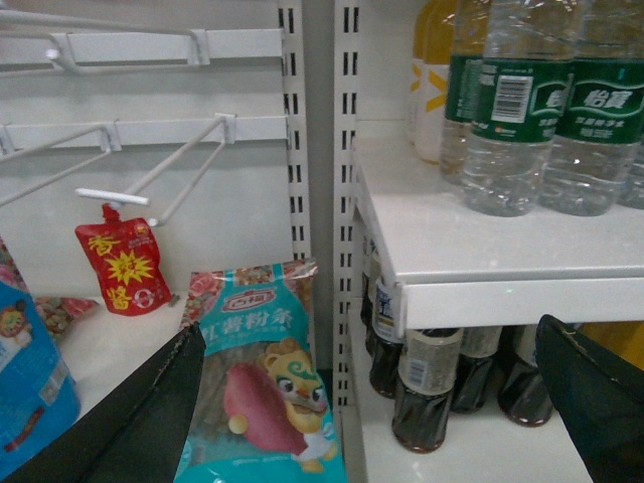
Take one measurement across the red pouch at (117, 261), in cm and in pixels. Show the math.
Physical size: about 9.1 cm
Endpoints: (95, 271), (157, 245)
Size in the image = sqrt((157 - 95)^2 + (271 - 245)^2) = 67 px
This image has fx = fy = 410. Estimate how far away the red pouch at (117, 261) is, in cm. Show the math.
Distance = focal length * physical size / size in the image = 410 * 9.1 / 67 = 55.7 cm
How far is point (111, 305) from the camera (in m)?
0.598
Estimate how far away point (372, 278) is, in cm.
54.3
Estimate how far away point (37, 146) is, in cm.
50.1
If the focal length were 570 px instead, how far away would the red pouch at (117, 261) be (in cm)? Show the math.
Distance = focal length * physical size / size in the image = 570 * 9.1 / 67 = 77.4 cm
